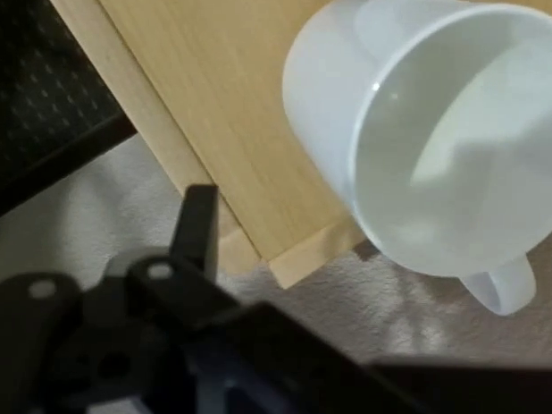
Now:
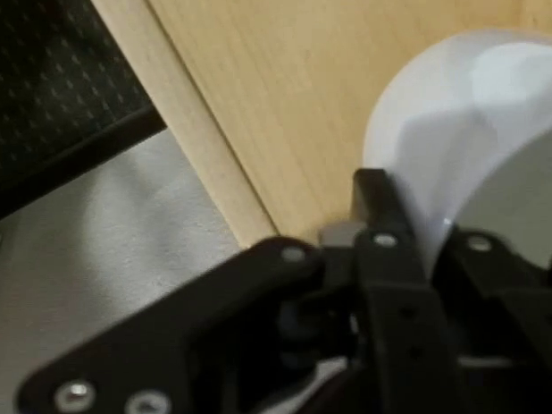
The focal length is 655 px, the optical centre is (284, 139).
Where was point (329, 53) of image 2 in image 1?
[259, 47]
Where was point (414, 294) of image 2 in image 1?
on the gripper
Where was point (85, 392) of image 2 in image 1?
on the gripper
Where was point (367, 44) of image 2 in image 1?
[291, 38]
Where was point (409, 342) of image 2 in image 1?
on the gripper
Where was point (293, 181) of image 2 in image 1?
[236, 157]
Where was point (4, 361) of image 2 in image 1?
out of view
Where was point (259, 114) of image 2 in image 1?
[203, 100]
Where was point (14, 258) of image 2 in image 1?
out of view
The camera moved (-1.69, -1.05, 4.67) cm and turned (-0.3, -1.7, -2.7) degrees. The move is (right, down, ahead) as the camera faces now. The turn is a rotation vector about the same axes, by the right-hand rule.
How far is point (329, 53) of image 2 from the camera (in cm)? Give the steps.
In image 1: (259, 47)
Lens distortion: small
Corrected for the turn = (259, 47) rotated by (0.3, 1.7, 2.7) degrees = (283, 43)
Parallax in x = 283 - 329 = -46 px
Pixels from centre = 283 - 284 = -1 px
Depth = (focal length · move right - pixels from centre · move ahead) / parallax = (655 · (-1.69) - (-1) · 4.67) / (-46) = (-1106.95 - (-4.67)) / (-46) = -1102.28 / (-46) = 24.0 cm
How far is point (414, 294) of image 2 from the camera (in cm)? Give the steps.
In image 1: it moves with the camera, so can't triangulate
Depth ≈ 10.2 cm
